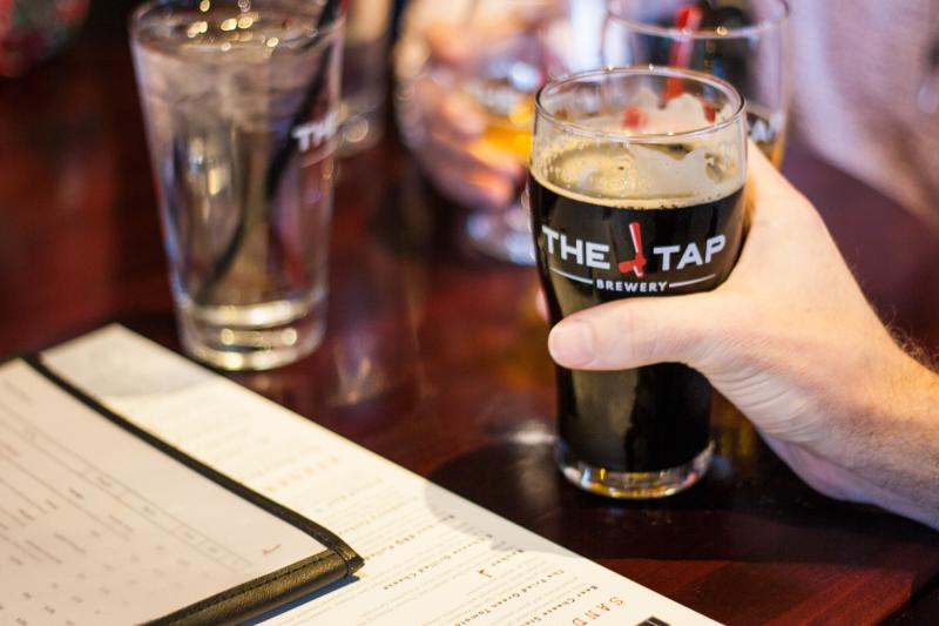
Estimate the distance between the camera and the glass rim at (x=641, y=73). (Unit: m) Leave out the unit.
0.719
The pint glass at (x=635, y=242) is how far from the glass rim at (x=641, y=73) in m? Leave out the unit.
0.092
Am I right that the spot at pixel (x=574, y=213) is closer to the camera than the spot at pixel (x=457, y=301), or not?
Yes.
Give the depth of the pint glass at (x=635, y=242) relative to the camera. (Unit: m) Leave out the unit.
0.658
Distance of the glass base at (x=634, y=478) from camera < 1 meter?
Yes.
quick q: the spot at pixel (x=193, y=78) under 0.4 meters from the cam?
No.
